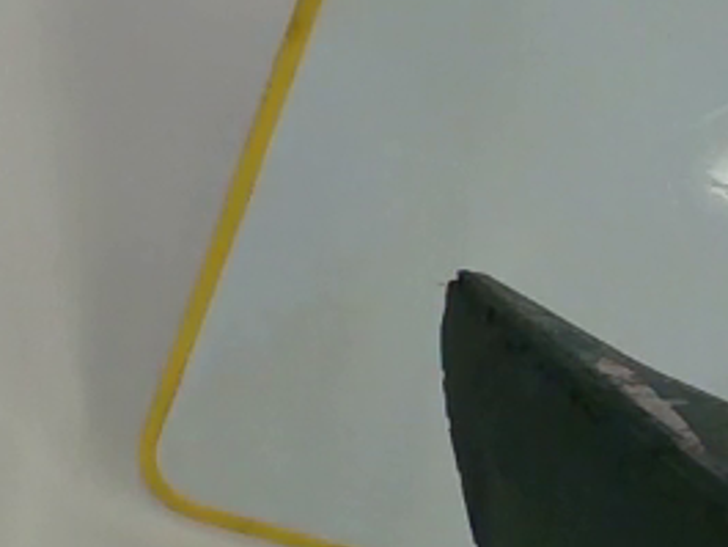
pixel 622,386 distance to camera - 11 cm.
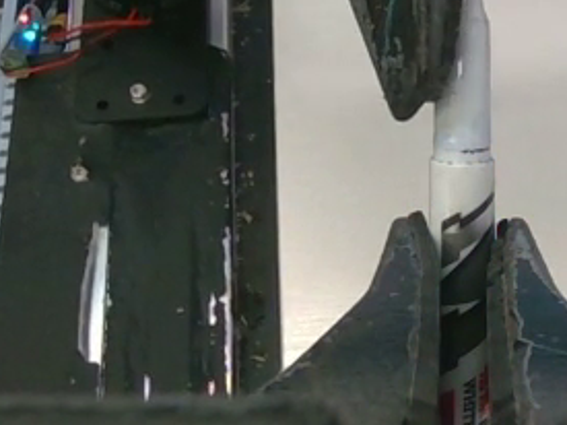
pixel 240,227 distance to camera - 48 cm.
